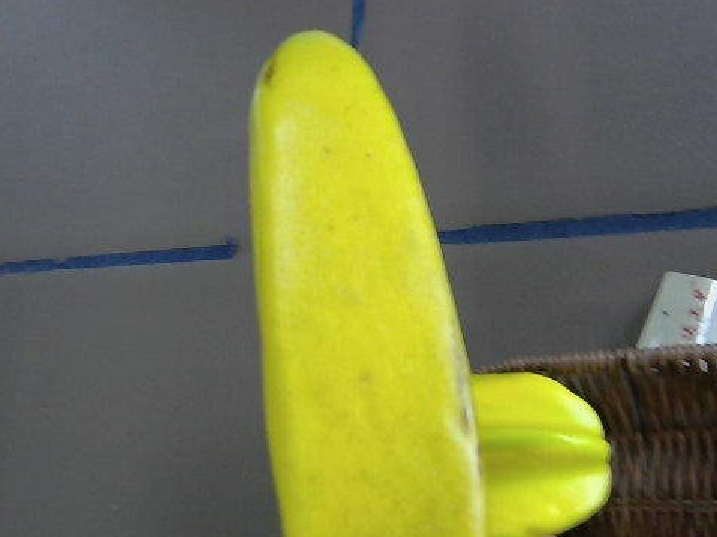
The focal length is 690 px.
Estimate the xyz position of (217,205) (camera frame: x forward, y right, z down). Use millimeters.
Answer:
(493, -101, -45)

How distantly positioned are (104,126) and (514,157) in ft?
1.142

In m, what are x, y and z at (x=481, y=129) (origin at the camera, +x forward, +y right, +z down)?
(0.407, 0.071, -0.081)

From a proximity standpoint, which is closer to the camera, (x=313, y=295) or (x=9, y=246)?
(x=313, y=295)

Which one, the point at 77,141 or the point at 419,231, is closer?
the point at 419,231

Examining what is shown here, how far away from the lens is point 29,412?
553mm

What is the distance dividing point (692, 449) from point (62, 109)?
1.782 feet

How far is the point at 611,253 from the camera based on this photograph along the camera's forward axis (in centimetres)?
36.1

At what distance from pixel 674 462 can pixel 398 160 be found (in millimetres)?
239

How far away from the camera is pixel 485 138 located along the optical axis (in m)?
0.405

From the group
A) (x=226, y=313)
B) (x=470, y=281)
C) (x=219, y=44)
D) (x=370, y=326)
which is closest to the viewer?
(x=370, y=326)

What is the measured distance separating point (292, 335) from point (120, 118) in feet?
1.614

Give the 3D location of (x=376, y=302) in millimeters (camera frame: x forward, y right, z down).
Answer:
(122, 3, 6)

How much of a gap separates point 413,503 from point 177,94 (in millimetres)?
476

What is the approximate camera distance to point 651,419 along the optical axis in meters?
0.308

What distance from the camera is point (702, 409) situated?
0.300 m

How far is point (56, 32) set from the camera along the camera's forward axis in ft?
2.033

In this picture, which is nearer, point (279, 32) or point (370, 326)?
point (370, 326)

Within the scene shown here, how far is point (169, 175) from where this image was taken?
52.2 centimetres

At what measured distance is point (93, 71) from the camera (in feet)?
1.919

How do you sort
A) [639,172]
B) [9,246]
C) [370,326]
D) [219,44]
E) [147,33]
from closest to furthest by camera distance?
[370,326]
[639,172]
[219,44]
[147,33]
[9,246]

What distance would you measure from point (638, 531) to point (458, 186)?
203 mm

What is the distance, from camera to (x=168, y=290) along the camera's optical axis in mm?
502
